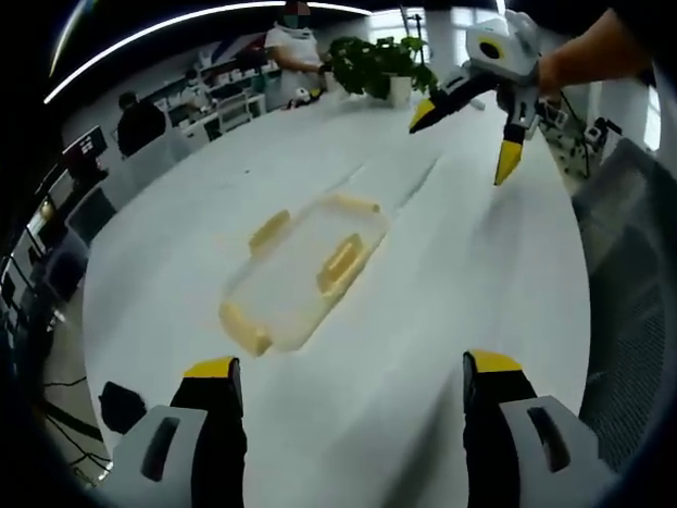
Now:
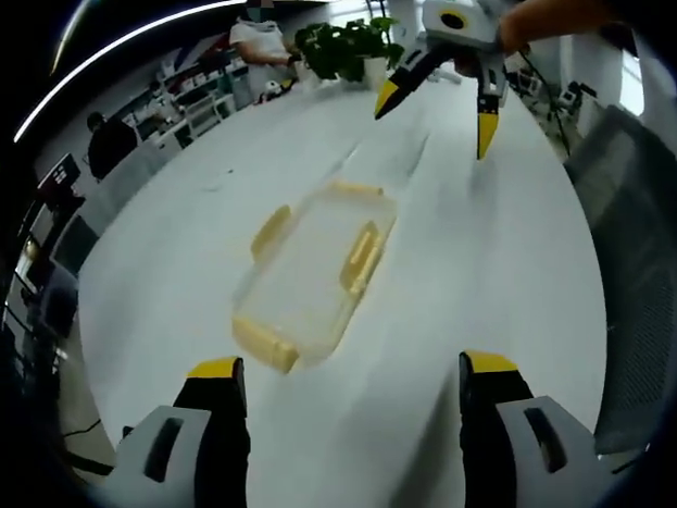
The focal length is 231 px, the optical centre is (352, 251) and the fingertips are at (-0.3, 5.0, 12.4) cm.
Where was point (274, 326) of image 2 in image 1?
[256, 315]
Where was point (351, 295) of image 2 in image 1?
[326, 298]
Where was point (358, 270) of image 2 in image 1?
[335, 276]
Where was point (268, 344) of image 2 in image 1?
[245, 329]
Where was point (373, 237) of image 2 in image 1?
[356, 249]
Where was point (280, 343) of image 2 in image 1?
[255, 329]
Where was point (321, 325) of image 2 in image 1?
[297, 320]
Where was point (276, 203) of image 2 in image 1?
[279, 208]
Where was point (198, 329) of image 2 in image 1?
[190, 308]
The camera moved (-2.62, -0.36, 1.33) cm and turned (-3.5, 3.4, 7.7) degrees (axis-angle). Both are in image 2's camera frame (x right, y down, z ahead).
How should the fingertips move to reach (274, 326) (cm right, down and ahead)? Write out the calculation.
Match in image 1: (256, 315)
Lens distortion: too large to triangulate
Depth by eye ~ 17.5 cm
Right of the camera ~ -6.3 cm
Down from the camera ~ 6.2 cm
Offset = (right, down, depth) - fingertips = (-6.3, 6.2, 17.5) - (-0.3, 5.0, 12.4) = (-6.0, 1.2, 5.1) cm
Is that point where the fingertips would close? no
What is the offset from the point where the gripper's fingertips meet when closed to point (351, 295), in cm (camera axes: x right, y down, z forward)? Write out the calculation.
Match in image 1: (326, 298)
Lens distortion: small
Without the rotation = (326, 298) rotated by (3.5, -3.4, -7.7) degrees = (318, 288)
Disparity in x = 318 - 351 = -33 px
Pixels from centre = 318 - 352 = -34 px
Depth = (focal length * move right - pixels from centre * move ahead) / disparity = (231 * (-2.62) - (-34) * 1.33) / (-33) = (-605.22 - (-45.22)) / (-33) = -560 / (-33) = 17.0 cm
Right of the camera = (x - centre x) * depth / focal length = (351 - 352) * 17.0 / 231 = -0.1 cm
Down from the camera = (y - centre y) * depth / focal length = (295 - 251) * 17.0 / 231 = 3.2 cm
Offset = (right, down, depth) - fingertips = (-0.1, 3.2, 17.0) - (-0.3, 5.0, 12.4) = (0.2, -1.8, 4.6) cm
Is that point where the fingertips would close? no
